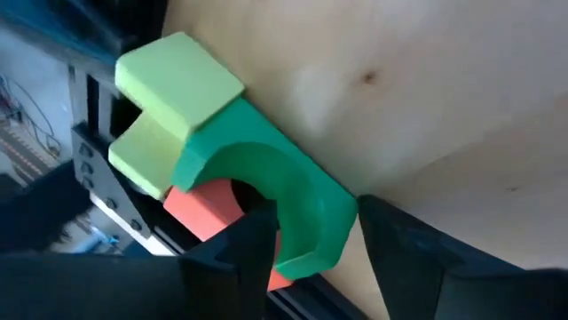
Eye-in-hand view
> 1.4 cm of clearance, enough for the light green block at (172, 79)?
No
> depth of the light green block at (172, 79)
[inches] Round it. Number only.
3
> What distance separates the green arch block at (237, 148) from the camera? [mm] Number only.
96
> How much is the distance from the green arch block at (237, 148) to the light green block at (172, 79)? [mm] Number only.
29
